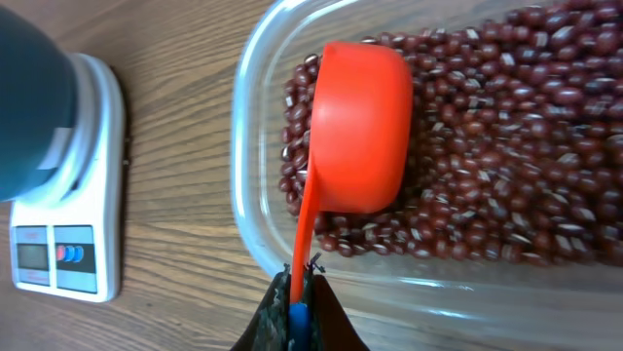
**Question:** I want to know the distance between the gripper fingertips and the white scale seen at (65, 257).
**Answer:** Measured from the fingertips, the white scale is 27.5cm away.

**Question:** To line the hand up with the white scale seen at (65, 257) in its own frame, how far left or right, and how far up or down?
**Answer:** In the end effector's frame, pointing the fingers straight at the white scale seen at (65, 257) calls for a shift of 21.0cm left and 10.6cm down.

